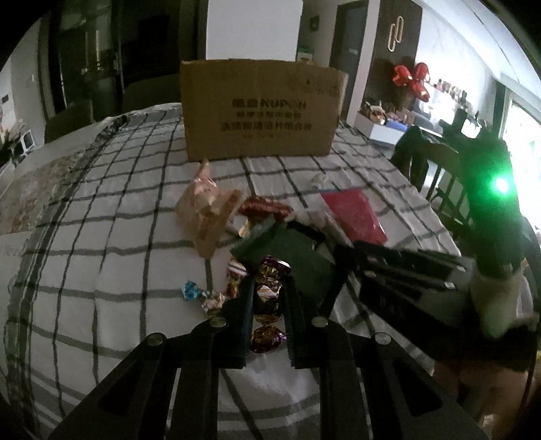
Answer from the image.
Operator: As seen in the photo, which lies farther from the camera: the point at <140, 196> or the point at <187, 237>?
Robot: the point at <140, 196>
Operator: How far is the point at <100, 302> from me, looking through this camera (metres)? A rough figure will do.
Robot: approx. 0.13 metres
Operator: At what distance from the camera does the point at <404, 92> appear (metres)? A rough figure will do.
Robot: approx. 1.71 metres
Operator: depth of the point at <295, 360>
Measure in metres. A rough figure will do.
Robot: approx. 0.07 metres
